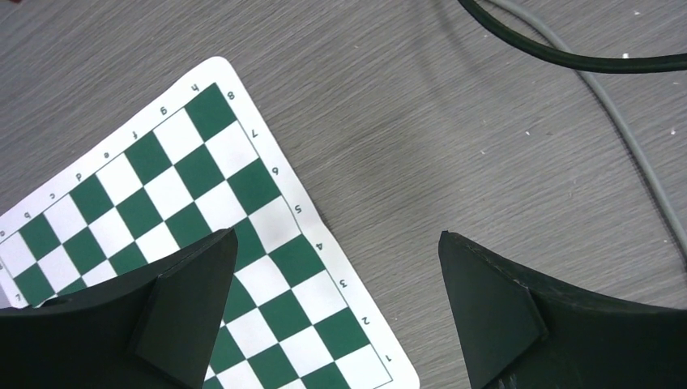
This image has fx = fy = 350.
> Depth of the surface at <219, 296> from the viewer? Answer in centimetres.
13.0 cm.
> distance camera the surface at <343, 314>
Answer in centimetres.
29.8 cm.
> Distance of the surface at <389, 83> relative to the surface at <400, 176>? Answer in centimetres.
7.3 cm.
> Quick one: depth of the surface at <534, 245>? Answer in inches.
10.5 in.
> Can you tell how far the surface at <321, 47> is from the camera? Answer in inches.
11.0 in.
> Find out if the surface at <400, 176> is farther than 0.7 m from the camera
No.
